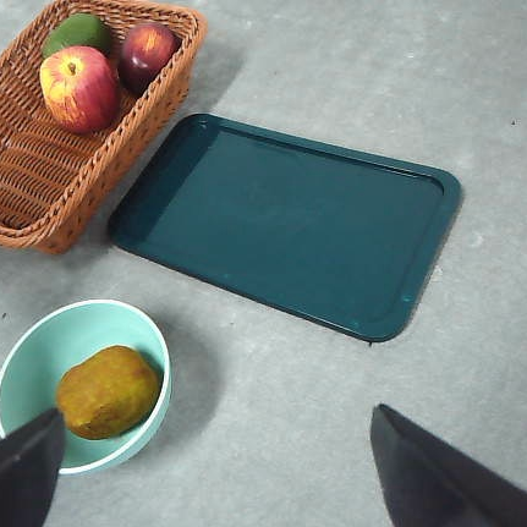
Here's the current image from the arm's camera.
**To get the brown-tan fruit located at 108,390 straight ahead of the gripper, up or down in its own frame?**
The gripper should go down.

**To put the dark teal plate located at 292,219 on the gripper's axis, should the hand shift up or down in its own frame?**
Move the gripper down.

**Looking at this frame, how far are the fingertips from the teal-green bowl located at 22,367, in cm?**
About 29.3 cm.

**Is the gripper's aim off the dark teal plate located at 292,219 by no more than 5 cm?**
no

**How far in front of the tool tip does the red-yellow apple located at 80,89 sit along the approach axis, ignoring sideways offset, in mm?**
419 mm.

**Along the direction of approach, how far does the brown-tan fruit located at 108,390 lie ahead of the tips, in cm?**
21.3 cm from the fingertips.

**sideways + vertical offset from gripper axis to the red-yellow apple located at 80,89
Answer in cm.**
You'd move 12.2 cm left and 6.2 cm up.

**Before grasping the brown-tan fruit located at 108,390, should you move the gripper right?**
no

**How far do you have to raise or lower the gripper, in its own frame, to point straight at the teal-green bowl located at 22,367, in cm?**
Shift 11.5 cm down.

